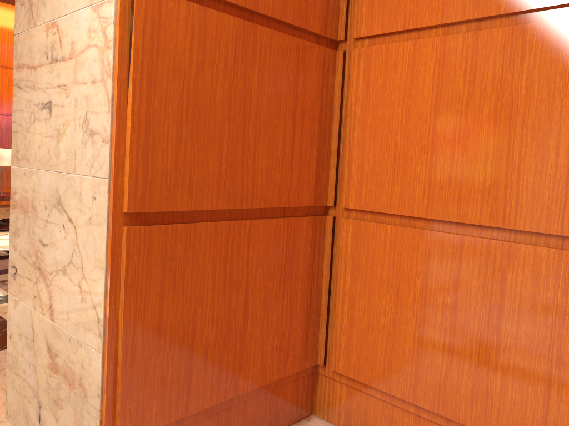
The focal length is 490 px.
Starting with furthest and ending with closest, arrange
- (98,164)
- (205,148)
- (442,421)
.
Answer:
(442,421) > (205,148) > (98,164)

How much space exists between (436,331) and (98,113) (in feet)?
5.11

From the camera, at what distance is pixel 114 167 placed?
5.33ft

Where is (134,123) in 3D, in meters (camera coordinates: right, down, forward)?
(-0.50, -0.23, 1.64)

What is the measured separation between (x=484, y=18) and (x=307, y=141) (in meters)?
0.88

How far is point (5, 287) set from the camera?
14.9 feet

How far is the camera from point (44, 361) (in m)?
2.02

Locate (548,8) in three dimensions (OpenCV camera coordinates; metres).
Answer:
(0.94, -0.66, 1.75)

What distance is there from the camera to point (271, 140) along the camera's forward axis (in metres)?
2.10

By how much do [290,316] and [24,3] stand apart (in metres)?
1.83

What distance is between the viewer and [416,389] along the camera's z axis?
2093 millimetres

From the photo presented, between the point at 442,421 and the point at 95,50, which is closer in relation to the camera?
the point at 95,50

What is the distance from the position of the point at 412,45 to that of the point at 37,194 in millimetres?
1703

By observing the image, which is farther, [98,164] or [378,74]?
[378,74]

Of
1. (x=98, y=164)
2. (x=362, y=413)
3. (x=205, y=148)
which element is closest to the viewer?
(x=98, y=164)

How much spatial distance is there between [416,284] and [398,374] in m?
0.42

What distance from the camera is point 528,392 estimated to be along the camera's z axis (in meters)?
1.79

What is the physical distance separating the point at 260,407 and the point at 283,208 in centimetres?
92

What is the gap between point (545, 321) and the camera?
5.73 ft

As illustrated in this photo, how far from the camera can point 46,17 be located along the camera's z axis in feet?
6.50

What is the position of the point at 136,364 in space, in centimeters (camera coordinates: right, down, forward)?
(-52, 60, 172)

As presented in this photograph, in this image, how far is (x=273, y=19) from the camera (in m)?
2.09

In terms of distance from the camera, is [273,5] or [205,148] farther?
[273,5]
